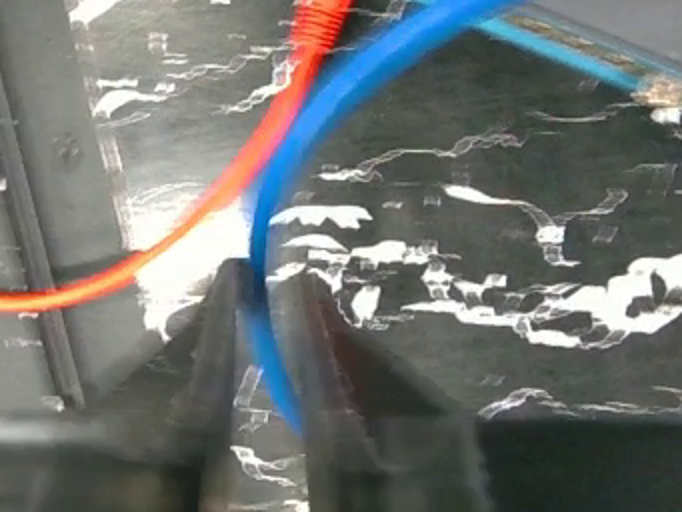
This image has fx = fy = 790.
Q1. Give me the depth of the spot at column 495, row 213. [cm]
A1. 28 centimetres.

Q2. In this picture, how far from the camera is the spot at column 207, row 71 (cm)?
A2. 27 centimetres.

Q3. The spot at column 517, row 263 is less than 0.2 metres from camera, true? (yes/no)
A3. No.

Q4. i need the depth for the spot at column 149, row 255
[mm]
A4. 282 millimetres.

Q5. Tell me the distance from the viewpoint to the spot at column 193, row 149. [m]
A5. 0.28 metres.

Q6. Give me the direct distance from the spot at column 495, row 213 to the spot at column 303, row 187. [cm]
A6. 7 centimetres.

